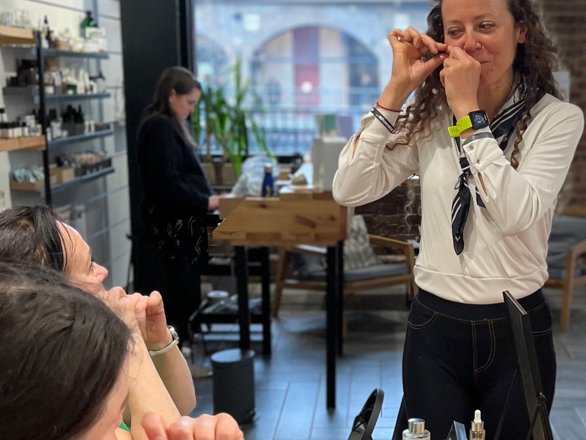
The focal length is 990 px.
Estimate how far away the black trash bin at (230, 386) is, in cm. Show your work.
Opposite edges: (238, 348), (239, 424)
True span ~ 35.3 cm
Span in pixels = sqrt((239 - 238)**2 + (424 - 348)**2) = 76 px
Distance = focal length * true span / span in pixels = 990 * 35.3 / 76 = 459.8 cm
